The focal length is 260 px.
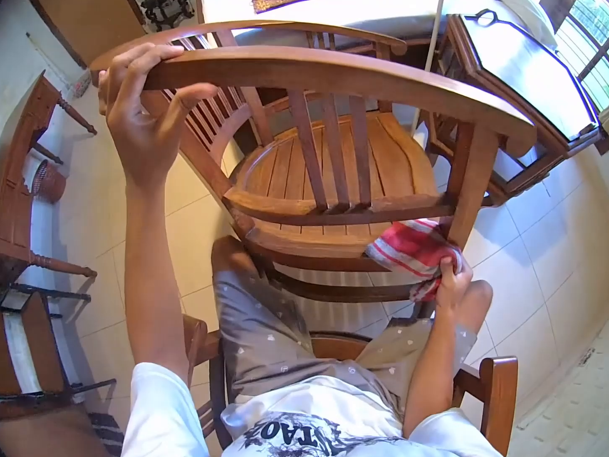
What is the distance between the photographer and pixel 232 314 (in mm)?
466

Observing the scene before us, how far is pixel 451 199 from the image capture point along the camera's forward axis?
0.305 m

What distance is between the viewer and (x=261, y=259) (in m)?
0.603

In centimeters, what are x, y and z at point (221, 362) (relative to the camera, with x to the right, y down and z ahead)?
(-17.4, 27.1, 45.5)

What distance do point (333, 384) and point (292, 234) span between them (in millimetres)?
281

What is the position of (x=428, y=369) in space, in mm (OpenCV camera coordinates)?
(210, 249, 362)

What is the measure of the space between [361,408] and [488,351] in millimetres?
803

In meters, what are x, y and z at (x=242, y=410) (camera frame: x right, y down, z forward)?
(-0.118, 0.327, 0.369)

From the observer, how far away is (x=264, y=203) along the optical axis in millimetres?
381

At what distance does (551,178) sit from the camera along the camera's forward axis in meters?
0.839

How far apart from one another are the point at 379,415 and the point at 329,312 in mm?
590

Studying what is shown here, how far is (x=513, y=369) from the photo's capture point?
0.269 meters

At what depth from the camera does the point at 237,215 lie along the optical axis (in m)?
0.471

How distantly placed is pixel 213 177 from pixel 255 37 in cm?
45.2

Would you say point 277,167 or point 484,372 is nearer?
point 484,372

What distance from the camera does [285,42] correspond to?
552 mm

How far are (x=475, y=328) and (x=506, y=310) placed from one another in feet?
2.191

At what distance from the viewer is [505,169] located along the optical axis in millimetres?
613

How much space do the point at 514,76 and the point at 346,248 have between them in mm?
998
